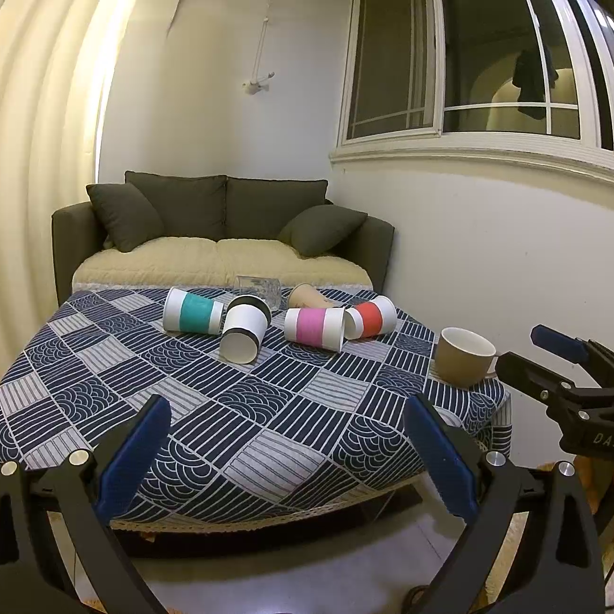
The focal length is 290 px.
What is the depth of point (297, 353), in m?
0.46
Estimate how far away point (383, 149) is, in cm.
109.8
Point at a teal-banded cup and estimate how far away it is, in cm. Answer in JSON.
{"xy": [192, 318], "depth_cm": 44.1}
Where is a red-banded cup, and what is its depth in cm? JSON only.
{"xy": [371, 318], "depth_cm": 50.2}
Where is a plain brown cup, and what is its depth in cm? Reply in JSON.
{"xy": [304, 294], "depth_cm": 54.5}
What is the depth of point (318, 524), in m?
0.54
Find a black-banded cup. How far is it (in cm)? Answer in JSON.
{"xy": [243, 334], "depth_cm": 38.7}
